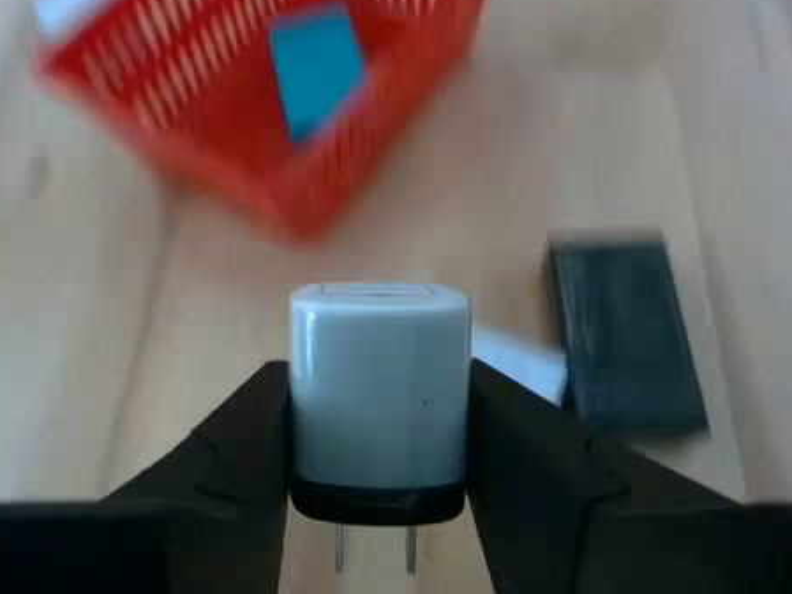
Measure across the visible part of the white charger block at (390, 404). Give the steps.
True span ≈ 2.6 cm
Edges: (291, 403), (467, 406)
Span in pixels = sqrt((467 - 291)^2 + (406 - 403)^2) = 176 px
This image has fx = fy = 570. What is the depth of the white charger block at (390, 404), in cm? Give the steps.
Distance from the camera = focal length * true span / span in pixels = 570 * 2.6 / 176 = 8.4 cm
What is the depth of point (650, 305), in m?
0.168
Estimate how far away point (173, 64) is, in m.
0.228
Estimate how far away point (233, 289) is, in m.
0.213
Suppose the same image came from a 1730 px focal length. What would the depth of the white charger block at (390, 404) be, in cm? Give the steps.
Distance from the camera = focal length * true span / span in pixels = 1730 * 2.6 / 176 = 25.6 cm
